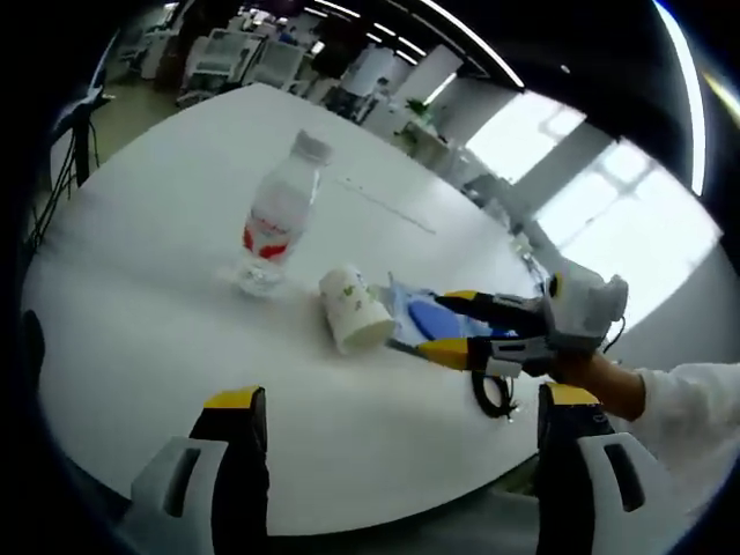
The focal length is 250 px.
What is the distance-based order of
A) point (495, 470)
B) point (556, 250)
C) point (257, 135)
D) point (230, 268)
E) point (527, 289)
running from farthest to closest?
point (556, 250) → point (527, 289) → point (257, 135) → point (495, 470) → point (230, 268)

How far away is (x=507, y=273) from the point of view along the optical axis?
2.864 ft

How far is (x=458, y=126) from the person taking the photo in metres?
4.27

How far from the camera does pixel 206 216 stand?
0.24 m

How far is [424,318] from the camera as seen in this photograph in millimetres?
371

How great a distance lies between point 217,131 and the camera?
33.2cm

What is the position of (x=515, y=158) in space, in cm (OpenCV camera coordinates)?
(178.6, -186.2, 296.4)

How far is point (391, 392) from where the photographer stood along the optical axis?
273 mm

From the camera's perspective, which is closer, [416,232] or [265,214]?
[265,214]

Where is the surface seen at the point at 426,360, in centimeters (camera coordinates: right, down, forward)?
(4.6, 10.8, 34.0)

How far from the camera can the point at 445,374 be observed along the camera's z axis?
34.7cm

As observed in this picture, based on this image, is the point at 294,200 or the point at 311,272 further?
the point at 311,272

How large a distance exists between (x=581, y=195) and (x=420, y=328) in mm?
2878

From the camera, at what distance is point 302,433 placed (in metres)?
0.18

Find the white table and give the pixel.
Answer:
(140, 301)

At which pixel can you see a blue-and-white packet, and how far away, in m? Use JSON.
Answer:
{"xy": [429, 316], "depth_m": 0.383}

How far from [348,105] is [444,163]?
1500mm

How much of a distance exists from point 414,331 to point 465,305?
104 mm

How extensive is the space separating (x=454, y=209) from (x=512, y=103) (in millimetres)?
4215

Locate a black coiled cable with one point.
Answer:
(496,396)
